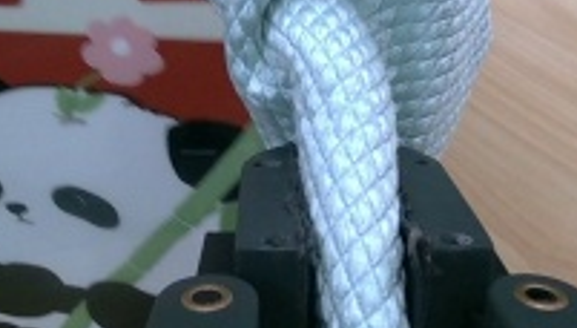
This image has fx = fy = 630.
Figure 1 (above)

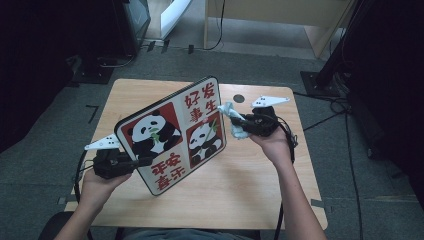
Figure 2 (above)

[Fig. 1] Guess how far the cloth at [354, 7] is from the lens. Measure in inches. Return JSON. {"value_in": 3.8}
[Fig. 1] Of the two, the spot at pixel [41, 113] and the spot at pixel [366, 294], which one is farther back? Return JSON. {"value": "spot at pixel [41, 113]"}
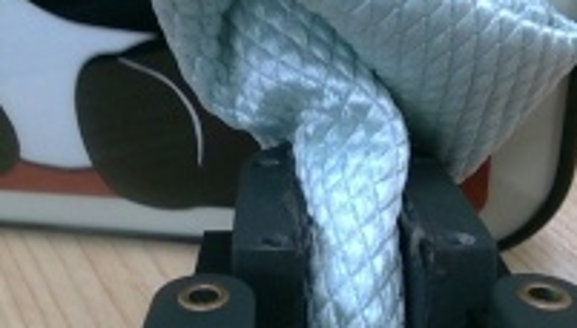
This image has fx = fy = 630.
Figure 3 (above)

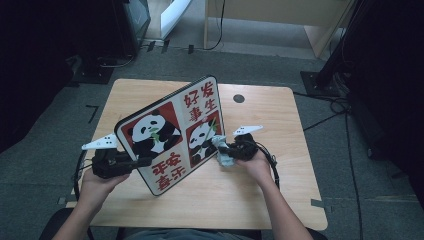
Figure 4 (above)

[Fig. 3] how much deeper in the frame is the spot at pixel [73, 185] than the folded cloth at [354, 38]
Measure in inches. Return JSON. {"value_in": 2.6}
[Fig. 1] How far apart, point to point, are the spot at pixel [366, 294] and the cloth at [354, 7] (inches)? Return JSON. {"value_in": 1.7}
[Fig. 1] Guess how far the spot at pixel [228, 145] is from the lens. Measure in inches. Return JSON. {"value_in": 6.9}
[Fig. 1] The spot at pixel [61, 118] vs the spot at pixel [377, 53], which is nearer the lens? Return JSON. {"value": "spot at pixel [377, 53]"}
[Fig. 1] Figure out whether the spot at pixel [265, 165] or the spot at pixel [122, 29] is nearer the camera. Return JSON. {"value": "spot at pixel [265, 165]"}
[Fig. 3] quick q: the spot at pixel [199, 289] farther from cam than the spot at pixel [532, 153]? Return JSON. {"value": false}
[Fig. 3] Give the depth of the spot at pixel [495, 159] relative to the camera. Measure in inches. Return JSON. {"value_in": 3.8}
